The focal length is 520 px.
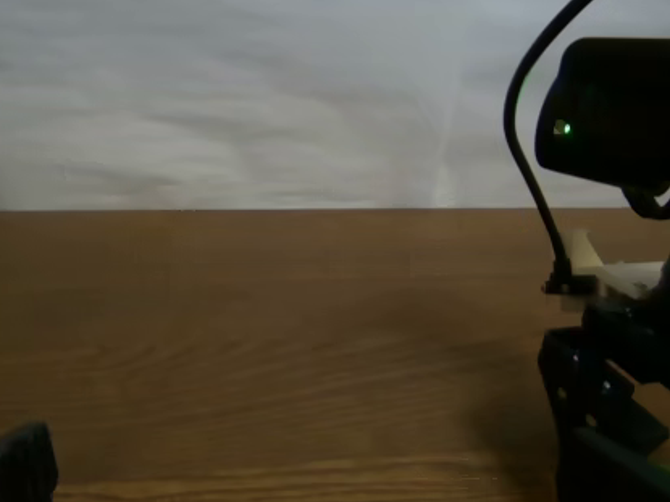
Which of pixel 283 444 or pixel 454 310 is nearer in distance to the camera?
pixel 283 444

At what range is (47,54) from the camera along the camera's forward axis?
52.3 cm

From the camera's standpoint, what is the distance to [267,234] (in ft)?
1.922

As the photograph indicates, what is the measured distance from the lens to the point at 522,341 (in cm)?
44.3

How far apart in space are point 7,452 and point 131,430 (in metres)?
0.262

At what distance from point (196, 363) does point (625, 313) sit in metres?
0.277

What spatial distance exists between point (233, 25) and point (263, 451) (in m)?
0.431

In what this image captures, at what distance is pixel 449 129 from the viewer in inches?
25.47

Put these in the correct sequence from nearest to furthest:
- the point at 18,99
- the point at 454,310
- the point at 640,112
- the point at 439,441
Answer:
the point at 640,112
the point at 439,441
the point at 454,310
the point at 18,99

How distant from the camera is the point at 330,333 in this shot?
1.408ft

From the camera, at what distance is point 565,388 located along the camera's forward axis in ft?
0.891

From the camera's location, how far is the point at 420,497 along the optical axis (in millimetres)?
296

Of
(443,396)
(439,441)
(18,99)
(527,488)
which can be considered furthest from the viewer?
(18,99)

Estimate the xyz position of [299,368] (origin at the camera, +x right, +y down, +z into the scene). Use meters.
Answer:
(-0.027, 0.088, 0.386)

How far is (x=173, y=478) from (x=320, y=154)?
428 mm

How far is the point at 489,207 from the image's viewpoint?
708 mm

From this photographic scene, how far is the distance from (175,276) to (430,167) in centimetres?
34.7

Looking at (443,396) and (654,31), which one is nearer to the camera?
(443,396)

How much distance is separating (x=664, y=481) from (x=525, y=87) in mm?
632

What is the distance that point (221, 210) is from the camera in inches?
25.11

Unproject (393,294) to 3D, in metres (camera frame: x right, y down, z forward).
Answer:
(0.053, 0.041, 0.491)

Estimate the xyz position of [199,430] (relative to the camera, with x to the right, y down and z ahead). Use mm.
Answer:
(-86, 114, 325)
